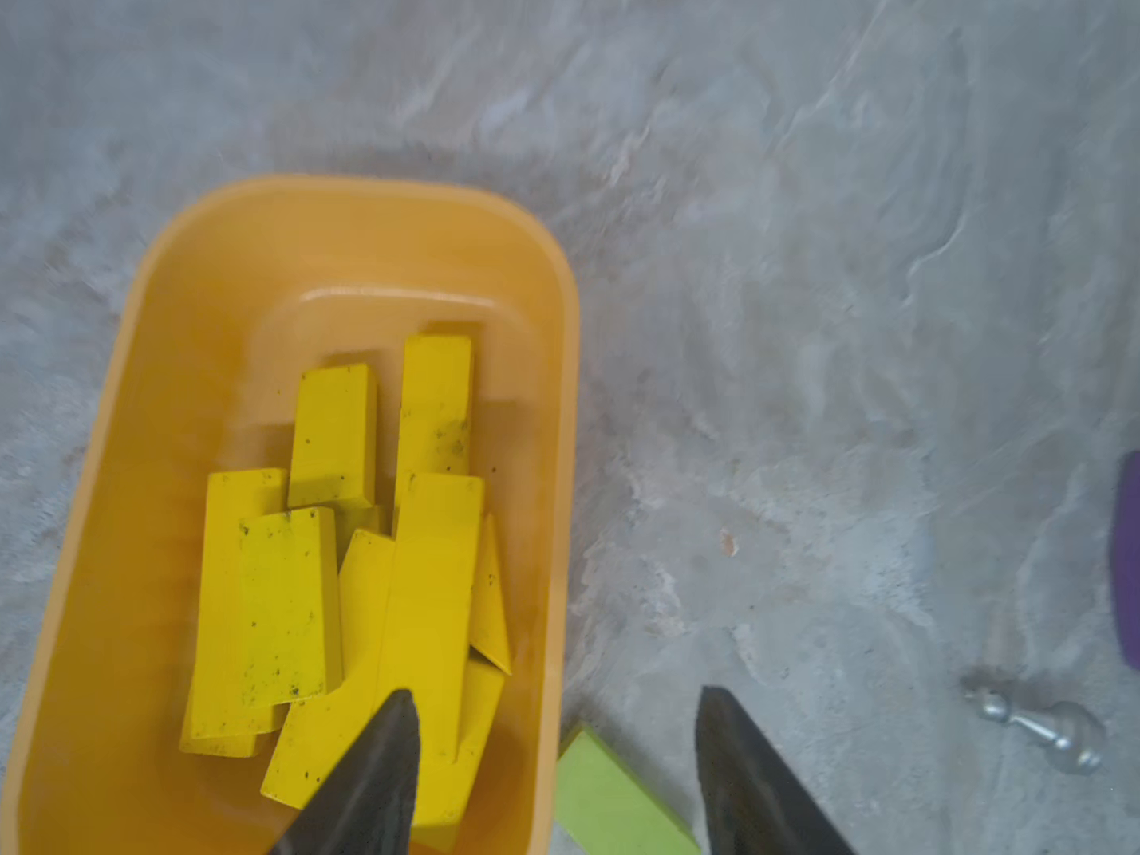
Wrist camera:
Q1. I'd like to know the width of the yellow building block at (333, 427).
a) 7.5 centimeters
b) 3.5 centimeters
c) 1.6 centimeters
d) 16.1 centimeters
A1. b) 3.5 centimeters

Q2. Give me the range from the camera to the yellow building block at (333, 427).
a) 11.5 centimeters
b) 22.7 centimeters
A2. b) 22.7 centimeters

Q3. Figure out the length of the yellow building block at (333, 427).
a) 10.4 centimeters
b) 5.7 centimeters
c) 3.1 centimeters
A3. b) 5.7 centimeters

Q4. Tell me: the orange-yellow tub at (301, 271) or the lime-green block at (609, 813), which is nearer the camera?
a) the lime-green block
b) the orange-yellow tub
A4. a) the lime-green block

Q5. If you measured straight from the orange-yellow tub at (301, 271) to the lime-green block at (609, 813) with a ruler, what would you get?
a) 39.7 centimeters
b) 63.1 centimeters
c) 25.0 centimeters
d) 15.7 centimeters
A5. c) 25.0 centimeters

